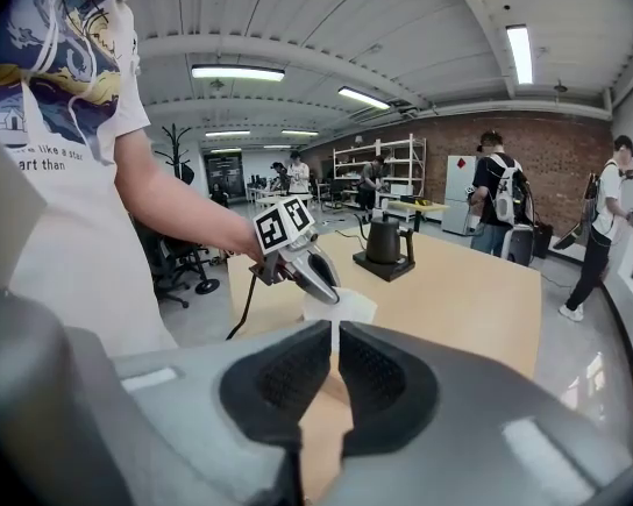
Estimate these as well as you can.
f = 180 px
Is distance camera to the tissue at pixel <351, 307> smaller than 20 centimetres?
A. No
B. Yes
A

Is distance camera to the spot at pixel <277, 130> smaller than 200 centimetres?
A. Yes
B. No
B

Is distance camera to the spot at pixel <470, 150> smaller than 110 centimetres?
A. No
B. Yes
A

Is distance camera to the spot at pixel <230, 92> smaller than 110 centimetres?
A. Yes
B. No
B

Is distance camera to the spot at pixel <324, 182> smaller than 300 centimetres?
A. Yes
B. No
B

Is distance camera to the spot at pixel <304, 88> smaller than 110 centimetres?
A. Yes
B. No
B

